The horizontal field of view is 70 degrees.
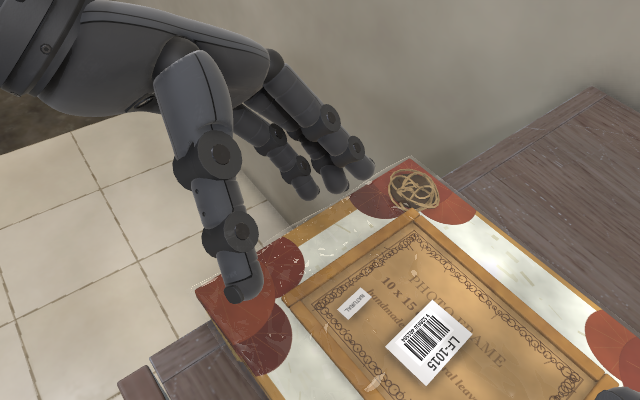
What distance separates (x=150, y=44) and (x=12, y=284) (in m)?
1.22

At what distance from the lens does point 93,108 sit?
0.684 ft

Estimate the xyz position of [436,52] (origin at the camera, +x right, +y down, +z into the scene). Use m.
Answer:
(0.151, -0.191, 0.596)

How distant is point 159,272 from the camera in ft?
3.92

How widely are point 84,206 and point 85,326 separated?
1.251 ft

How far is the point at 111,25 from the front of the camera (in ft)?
0.59

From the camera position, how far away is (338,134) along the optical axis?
0.27 m

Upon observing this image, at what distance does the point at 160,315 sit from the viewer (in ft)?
3.68

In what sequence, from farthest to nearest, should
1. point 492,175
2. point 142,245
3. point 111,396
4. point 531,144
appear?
point 142,245 > point 111,396 > point 531,144 > point 492,175

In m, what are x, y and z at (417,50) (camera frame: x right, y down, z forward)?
(0.132, -0.202, 0.621)

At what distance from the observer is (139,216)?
1308 mm

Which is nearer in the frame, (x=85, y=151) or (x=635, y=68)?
(x=635, y=68)

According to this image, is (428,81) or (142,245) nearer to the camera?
(428,81)

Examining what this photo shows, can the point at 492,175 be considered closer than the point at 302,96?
No

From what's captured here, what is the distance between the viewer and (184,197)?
1.36 meters

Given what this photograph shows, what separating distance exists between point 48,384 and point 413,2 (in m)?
1.05

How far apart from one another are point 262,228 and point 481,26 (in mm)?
897

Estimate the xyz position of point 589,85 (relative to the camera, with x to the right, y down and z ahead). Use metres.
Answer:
(0.268, -0.114, 0.457)

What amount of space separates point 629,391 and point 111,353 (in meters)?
1.12

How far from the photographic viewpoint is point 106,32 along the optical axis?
18.0 centimetres

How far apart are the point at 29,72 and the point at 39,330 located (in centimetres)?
111.8

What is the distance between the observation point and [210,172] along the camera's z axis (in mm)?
193

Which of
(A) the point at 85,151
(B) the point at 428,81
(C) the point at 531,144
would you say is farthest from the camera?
(A) the point at 85,151
